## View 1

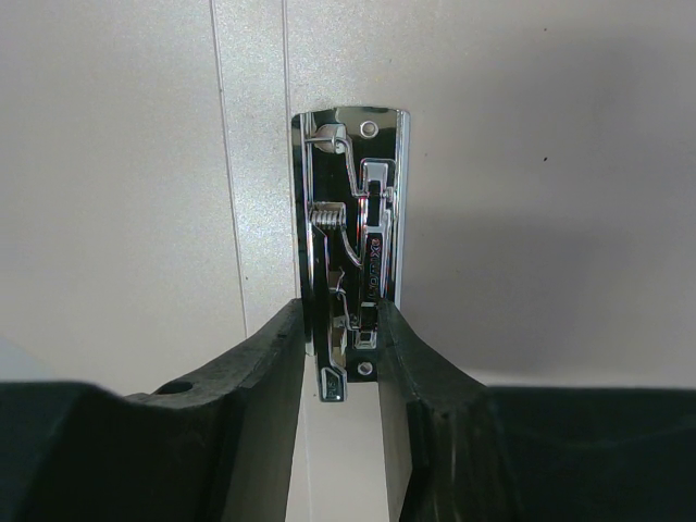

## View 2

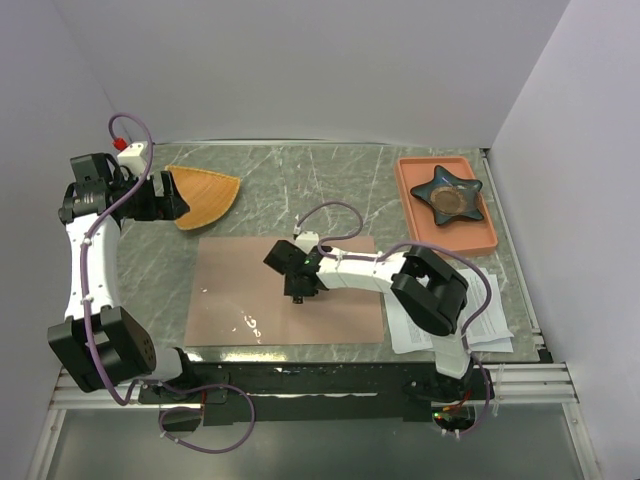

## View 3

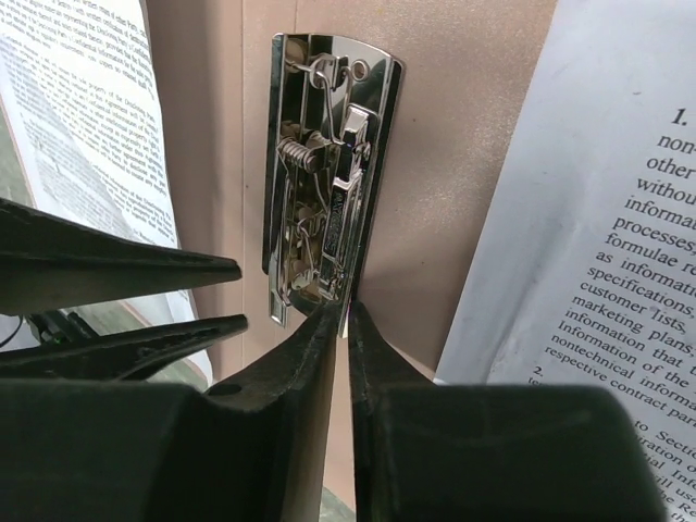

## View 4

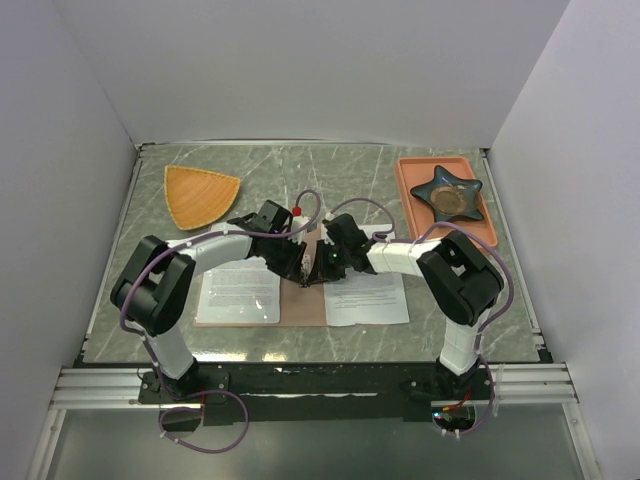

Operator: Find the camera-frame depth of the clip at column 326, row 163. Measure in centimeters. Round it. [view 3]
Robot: 13 centimetres
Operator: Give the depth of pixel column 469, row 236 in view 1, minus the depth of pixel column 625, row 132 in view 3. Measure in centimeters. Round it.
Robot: 6 centimetres
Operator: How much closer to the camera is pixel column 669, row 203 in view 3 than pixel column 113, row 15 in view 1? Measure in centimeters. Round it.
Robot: 5 centimetres
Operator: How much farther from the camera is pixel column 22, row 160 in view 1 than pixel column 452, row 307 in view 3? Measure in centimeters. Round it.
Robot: 3 centimetres
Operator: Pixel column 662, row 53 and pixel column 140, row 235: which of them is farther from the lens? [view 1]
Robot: pixel column 140, row 235
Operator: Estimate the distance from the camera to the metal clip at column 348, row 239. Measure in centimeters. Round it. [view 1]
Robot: 14 centimetres
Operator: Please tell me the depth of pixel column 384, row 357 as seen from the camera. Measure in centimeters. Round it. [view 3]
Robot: 9 centimetres
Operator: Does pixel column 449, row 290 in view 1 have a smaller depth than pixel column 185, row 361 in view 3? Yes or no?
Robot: yes
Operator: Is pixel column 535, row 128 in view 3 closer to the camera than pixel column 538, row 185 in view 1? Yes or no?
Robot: yes
